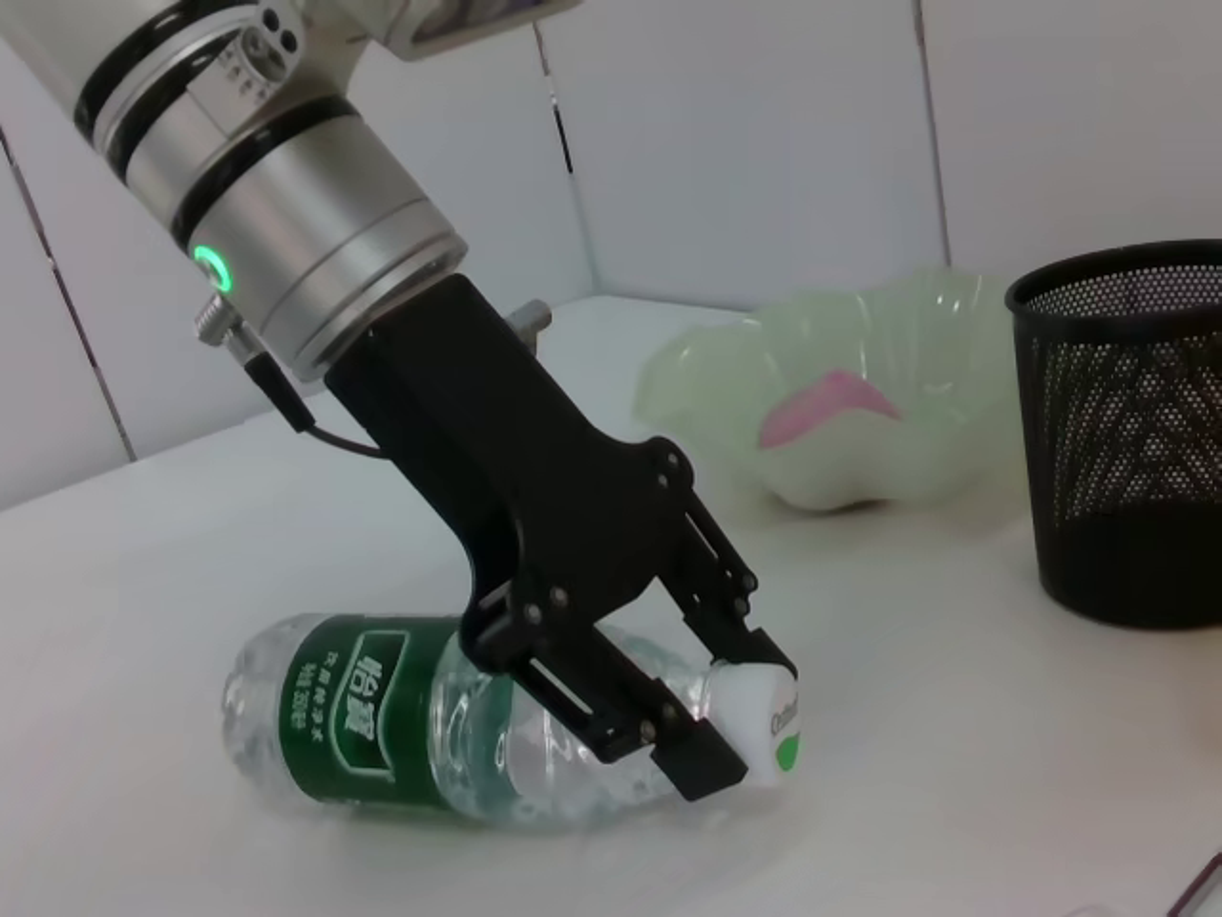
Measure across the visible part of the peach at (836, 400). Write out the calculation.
Physical span ≈ 5.0 cm
Edge pixels: (765, 419), (879, 390)
Apparent span = sqrt((879 - 765)^2 + (419 - 390)^2) = 118 px
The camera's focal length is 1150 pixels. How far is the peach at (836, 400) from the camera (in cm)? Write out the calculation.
Depth = focal length * physical span / apparent span = 1150 * 5.0 / 118 = 48.7 cm
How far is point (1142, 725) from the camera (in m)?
0.33
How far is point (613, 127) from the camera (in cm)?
89.4
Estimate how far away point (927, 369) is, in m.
0.59
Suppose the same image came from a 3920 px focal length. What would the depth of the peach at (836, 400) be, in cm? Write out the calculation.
Depth = focal length * physical span / apparent span = 3920 * 5.0 / 118 = 166.1 cm
